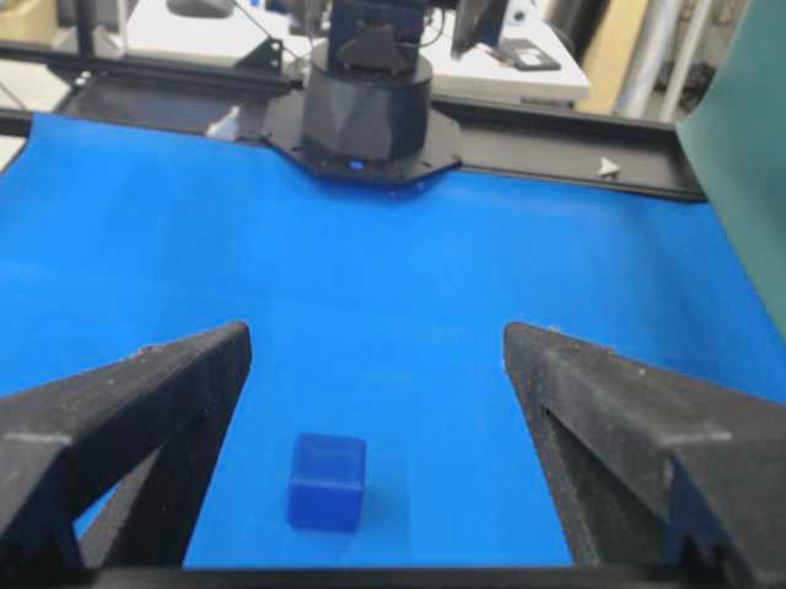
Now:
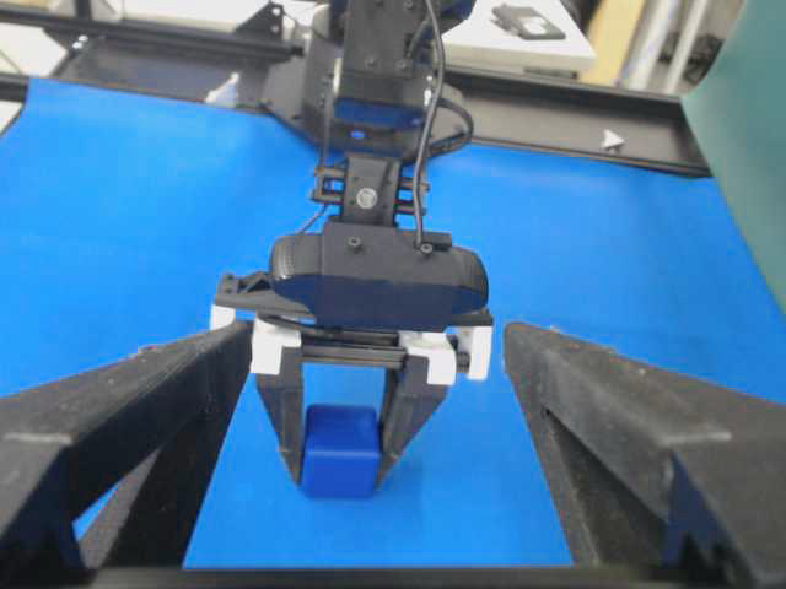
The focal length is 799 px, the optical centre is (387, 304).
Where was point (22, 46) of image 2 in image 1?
[25, 82]
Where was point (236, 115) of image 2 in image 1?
[236, 148]
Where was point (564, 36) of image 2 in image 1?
[559, 66]
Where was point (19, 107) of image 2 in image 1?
[22, 142]
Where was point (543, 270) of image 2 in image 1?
[542, 296]
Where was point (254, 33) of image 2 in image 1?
[254, 68]
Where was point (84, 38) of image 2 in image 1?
[86, 74]
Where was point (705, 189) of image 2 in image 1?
[701, 214]
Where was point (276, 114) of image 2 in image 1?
[277, 146]
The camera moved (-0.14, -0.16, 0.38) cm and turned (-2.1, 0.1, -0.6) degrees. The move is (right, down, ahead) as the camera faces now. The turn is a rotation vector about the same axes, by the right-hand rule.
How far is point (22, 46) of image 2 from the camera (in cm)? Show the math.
Match in image 1: (25, 82)
Lens distortion: small
Corrected for the turn = (25, 82) rotated by (2.1, -0.1, 0.6) degrees = (22, 46)
Shift in x = 22 - 22 = 0 px, too small to triangulate
Estimated depth ≈ 88.5 cm
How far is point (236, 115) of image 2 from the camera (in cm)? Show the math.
Match in image 1: (236, 148)
Lens distortion: small
Corrected for the turn = (236, 148) rotated by (2.1, -0.1, 0.6) degrees = (235, 116)
Shift in x = 235 - 236 = -1 px, too small to triangulate
Estimated depth ≈ 77.1 cm
